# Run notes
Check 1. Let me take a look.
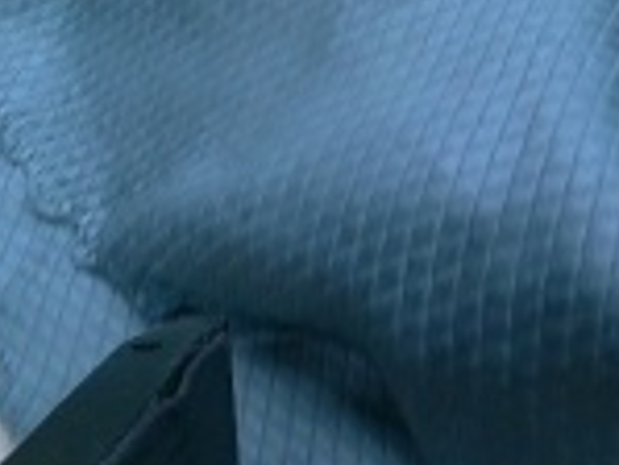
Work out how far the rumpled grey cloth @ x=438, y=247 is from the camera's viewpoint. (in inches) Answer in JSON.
{"estimate_in": 3.7}

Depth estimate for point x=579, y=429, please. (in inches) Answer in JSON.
{"estimate_in": 3.5}

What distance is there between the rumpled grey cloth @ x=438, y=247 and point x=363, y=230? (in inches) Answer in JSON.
{"estimate_in": 0.4}

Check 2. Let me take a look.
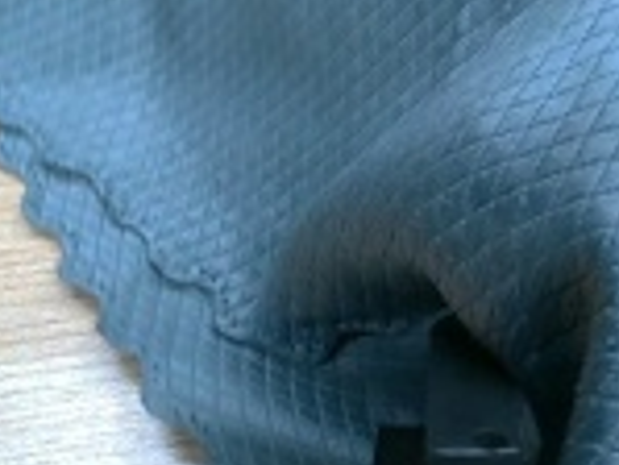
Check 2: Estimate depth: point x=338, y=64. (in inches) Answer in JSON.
{"estimate_in": 4.6}

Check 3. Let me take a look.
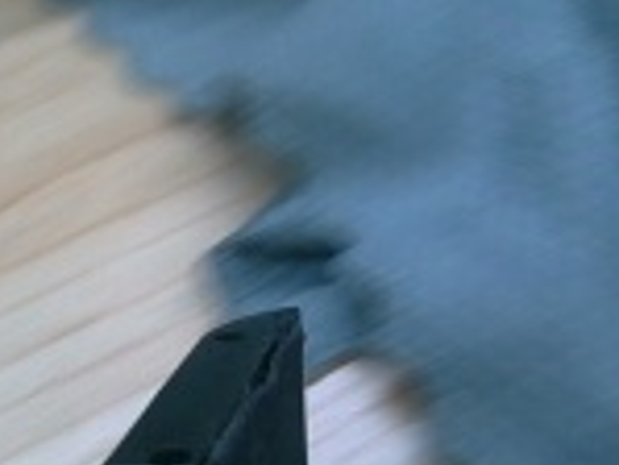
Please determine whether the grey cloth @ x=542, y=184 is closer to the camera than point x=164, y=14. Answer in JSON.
{"estimate": true}

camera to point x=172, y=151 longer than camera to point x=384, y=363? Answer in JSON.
{"estimate": true}

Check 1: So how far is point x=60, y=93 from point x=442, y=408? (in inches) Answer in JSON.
{"estimate_in": 3.5}

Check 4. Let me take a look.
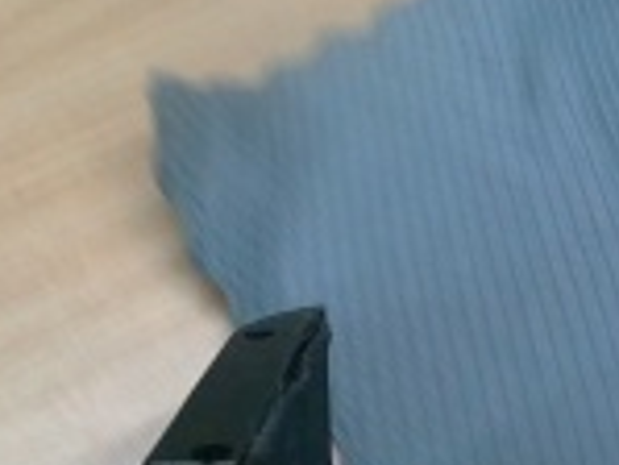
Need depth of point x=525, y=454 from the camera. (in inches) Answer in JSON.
{"estimate_in": 5.0}

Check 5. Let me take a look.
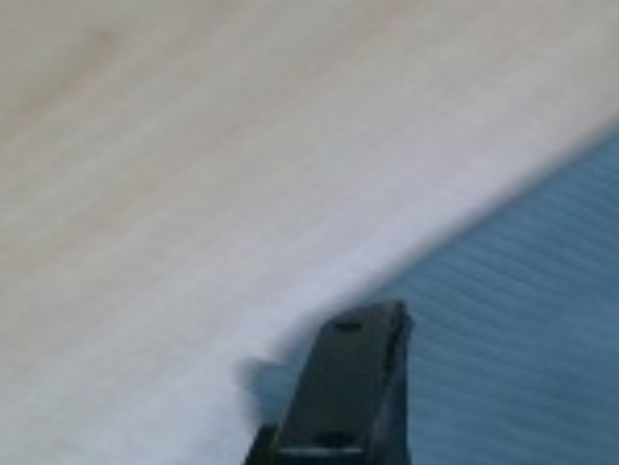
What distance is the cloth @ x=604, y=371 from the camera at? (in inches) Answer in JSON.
{"estimate_in": 5.4}

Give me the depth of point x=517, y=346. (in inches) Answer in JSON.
{"estimate_in": 5.6}

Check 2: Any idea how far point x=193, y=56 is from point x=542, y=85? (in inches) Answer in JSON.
{"estimate_in": 2.6}

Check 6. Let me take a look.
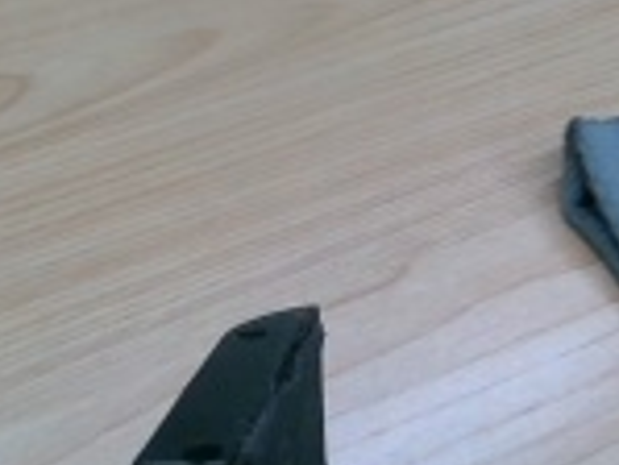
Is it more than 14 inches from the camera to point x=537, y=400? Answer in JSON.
{"estimate": false}

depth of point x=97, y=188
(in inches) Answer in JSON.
{"estimate_in": 8.3}

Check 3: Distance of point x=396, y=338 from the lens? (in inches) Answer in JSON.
{"estimate_in": 4.9}

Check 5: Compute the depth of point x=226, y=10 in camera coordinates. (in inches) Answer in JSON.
{"estimate_in": 7.7}

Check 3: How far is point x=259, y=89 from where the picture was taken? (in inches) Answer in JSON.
{"estimate_in": 5.7}

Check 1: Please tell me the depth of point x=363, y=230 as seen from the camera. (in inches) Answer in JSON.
{"estimate_in": 3.9}

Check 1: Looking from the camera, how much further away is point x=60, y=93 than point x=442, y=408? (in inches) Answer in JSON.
{"estimate_in": 2.2}

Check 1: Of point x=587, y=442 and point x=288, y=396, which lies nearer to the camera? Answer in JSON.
{"estimate": "point x=587, y=442"}

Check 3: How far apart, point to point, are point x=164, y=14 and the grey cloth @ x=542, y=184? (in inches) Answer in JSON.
{"estimate_in": 3.1}

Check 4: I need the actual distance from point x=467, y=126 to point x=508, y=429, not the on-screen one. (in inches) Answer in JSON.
{"estimate_in": 2.3}

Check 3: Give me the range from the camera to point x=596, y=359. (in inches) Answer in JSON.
{"estimate_in": 4.8}

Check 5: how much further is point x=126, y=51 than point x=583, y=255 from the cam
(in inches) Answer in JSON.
{"estimate_in": 1.5}

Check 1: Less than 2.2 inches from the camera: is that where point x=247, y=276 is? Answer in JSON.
{"estimate": false}

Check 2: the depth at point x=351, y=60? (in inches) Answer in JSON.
{"estimate_in": 4.9}

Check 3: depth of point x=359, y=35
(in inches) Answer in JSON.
{"estimate_in": 5.7}

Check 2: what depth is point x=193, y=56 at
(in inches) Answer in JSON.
{"estimate_in": 5.3}

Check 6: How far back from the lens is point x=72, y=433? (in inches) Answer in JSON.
{"estimate_in": 6.6}

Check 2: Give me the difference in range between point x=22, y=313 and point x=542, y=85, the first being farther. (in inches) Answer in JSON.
{"estimate_in": 2.2}

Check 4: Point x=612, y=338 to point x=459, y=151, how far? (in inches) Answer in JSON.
{"estimate_in": 1.7}

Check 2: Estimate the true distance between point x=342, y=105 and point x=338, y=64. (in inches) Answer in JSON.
{"estimate_in": 0.3}

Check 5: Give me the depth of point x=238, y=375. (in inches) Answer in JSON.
{"estimate_in": 5.8}

